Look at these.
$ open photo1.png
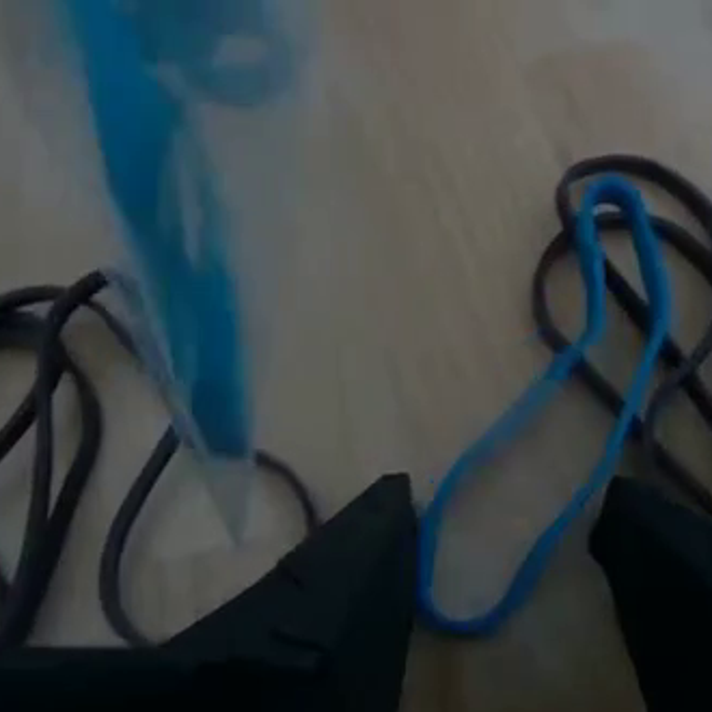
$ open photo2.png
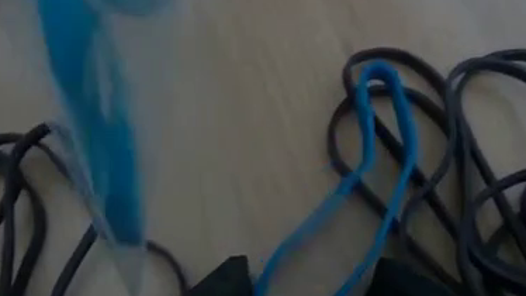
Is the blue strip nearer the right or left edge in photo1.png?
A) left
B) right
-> B
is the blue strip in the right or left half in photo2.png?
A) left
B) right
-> B
